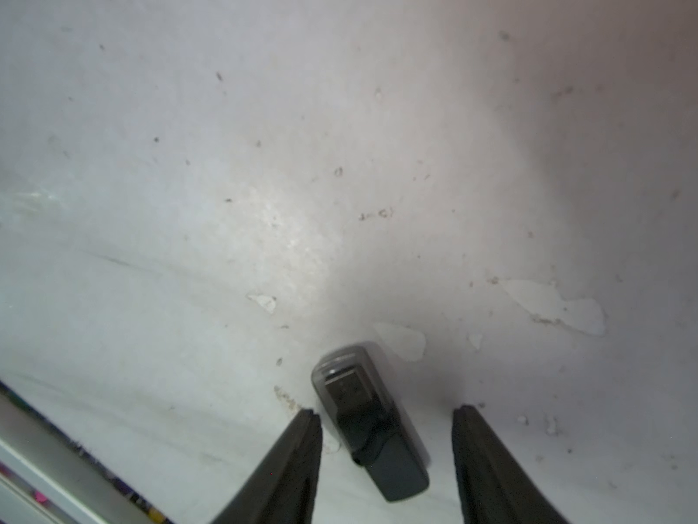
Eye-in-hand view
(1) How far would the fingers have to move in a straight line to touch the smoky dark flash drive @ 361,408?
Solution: 1.0 cm.
